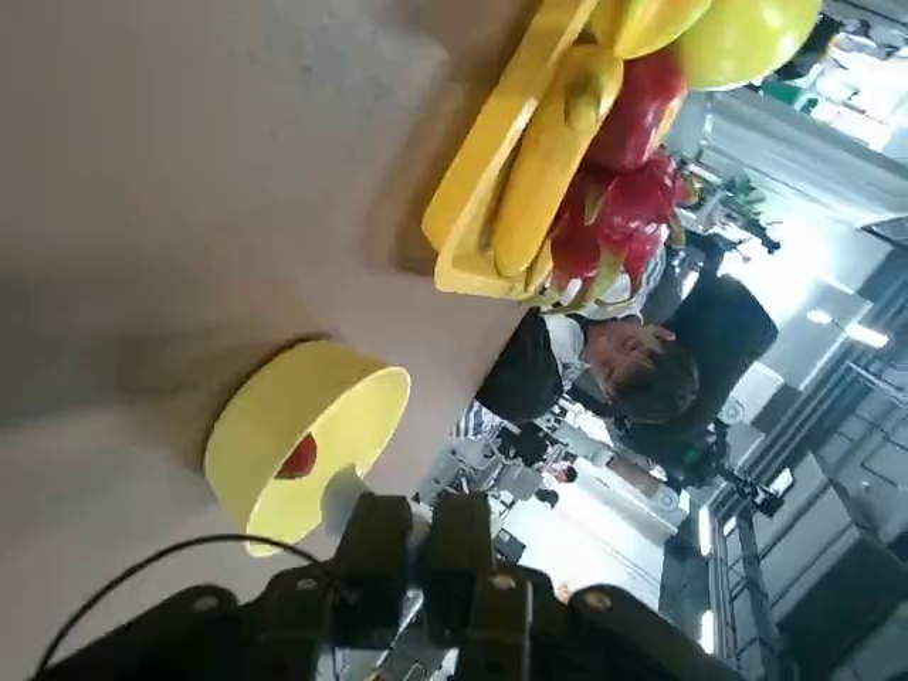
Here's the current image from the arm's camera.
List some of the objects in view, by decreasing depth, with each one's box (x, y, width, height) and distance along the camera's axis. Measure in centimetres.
1. yellow bowl: [677, 0, 144, 89]; 34.1 cm
2. yellow bowl: [204, 340, 206, 203]; 32.7 cm
3. red fruit: [586, 48, 102, 125]; 32.4 cm
4. yellow tray: [423, 0, 174, 299]; 28.3 cm
5. red fruit: [277, 434, 39, 46]; 28.1 cm
6. yellow banana: [492, 45, 131, 232]; 24.3 cm

